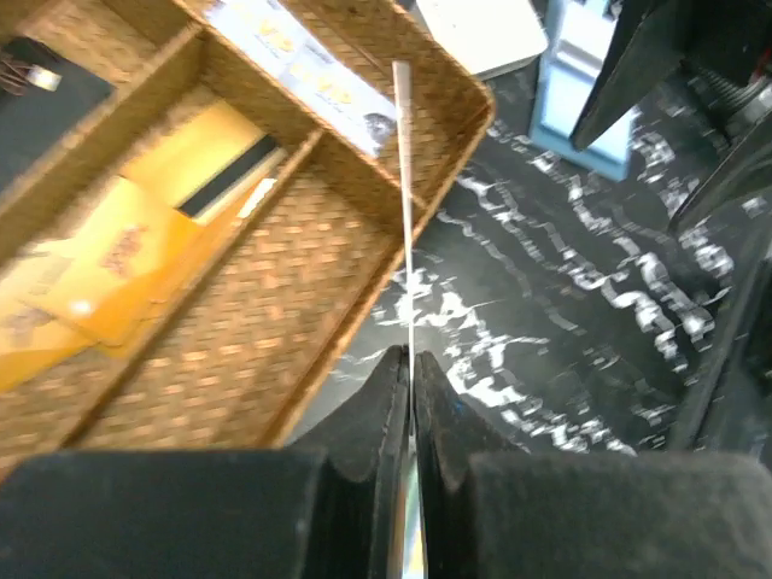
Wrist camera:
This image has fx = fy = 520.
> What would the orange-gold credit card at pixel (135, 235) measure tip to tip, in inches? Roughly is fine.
3 inches
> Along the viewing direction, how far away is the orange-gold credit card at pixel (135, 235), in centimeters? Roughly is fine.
28 centimeters
